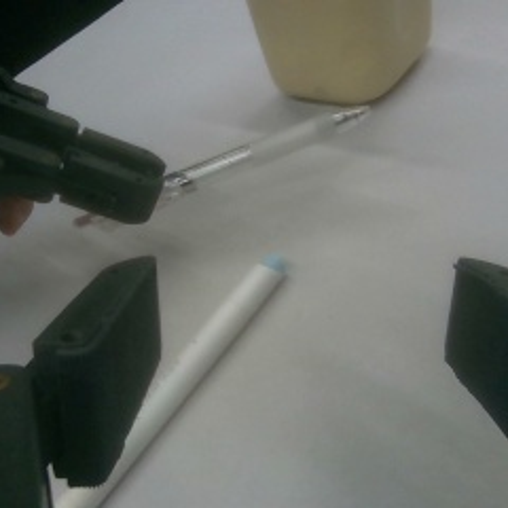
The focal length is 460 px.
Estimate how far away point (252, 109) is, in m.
0.31
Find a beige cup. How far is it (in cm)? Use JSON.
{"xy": [339, 43], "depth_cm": 24.0}
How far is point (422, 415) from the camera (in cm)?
15.0
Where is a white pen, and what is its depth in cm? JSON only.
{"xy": [210, 339], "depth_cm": 18.6}
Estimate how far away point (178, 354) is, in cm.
19.5
